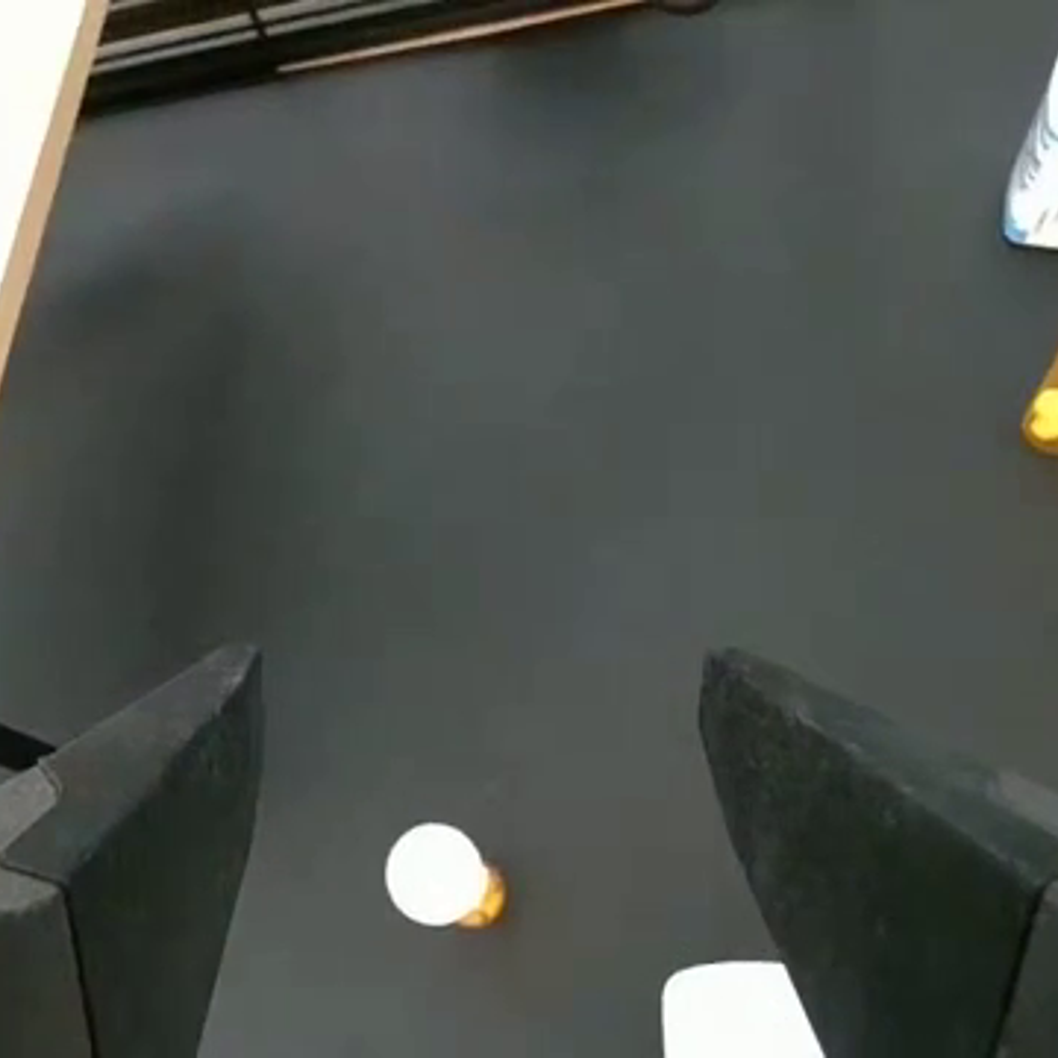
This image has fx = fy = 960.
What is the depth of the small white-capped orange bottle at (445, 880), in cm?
25.2
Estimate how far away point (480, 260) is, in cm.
43.4
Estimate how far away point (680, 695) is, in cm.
32.9
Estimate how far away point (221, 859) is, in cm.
9.0
